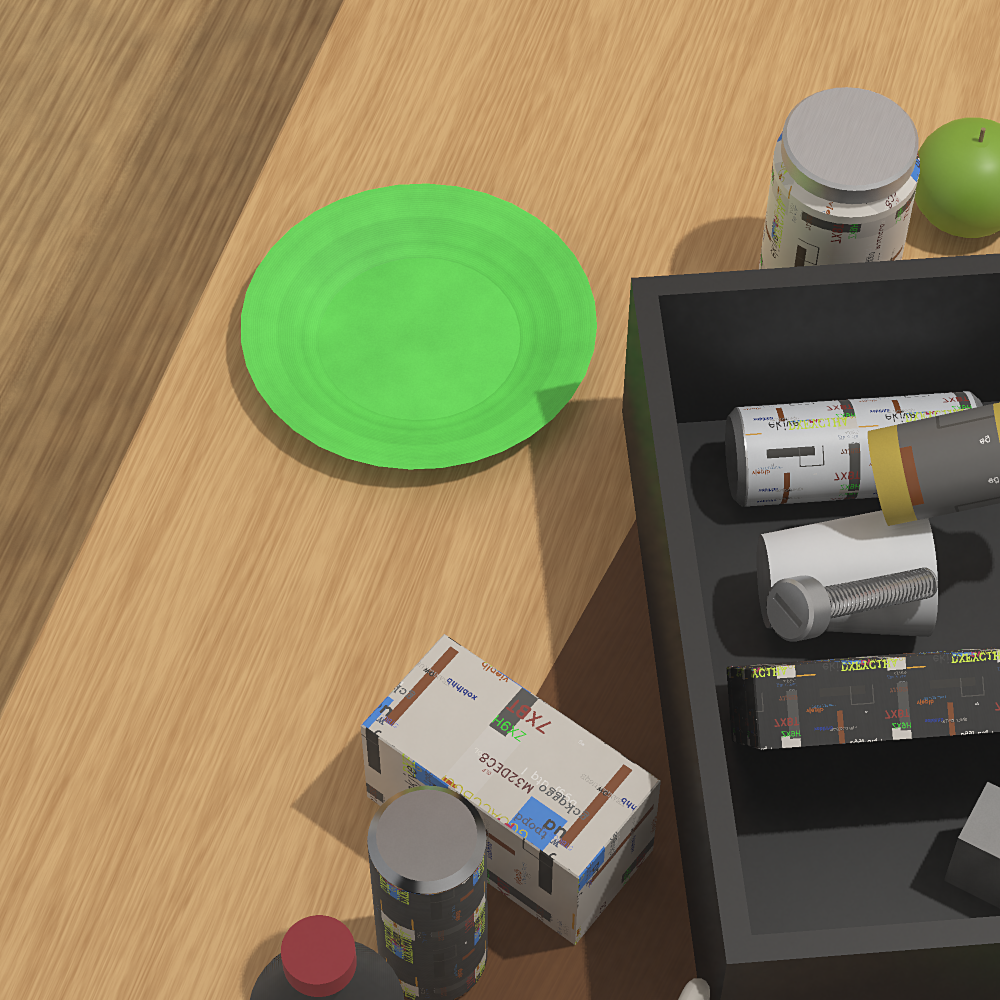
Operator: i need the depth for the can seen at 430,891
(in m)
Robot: 1.16 m from the camera.
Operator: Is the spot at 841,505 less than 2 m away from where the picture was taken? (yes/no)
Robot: Yes
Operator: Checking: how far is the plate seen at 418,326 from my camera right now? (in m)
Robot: About 1.49 m from the camera.
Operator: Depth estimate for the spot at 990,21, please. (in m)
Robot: The depth is 1.62 m.
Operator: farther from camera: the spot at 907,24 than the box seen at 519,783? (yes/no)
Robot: Yes
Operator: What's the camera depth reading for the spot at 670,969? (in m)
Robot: Looks like 1.28 m.
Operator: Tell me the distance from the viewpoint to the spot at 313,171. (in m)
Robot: 1.55 m, roughly.
